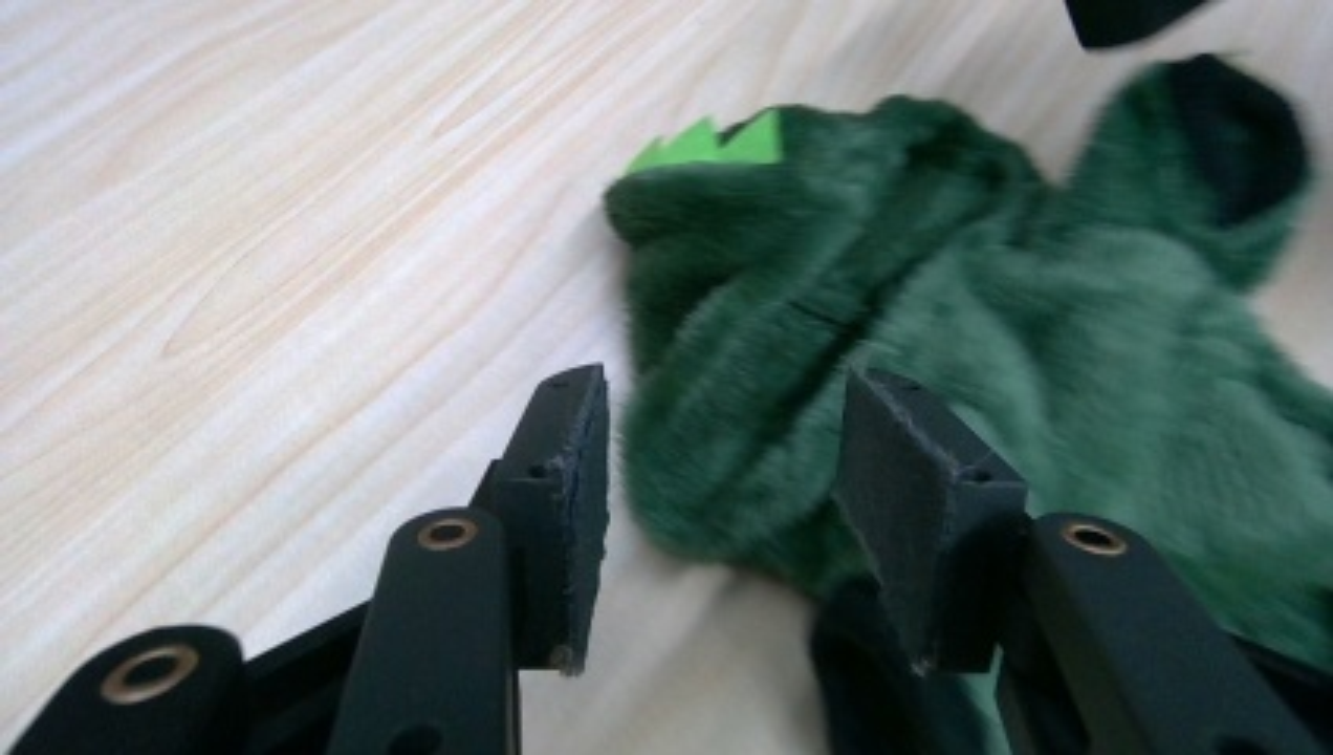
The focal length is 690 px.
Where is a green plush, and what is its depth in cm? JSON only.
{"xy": [884, 250], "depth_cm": 15.7}
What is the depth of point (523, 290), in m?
0.193
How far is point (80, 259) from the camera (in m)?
0.194
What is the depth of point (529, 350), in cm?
18.4
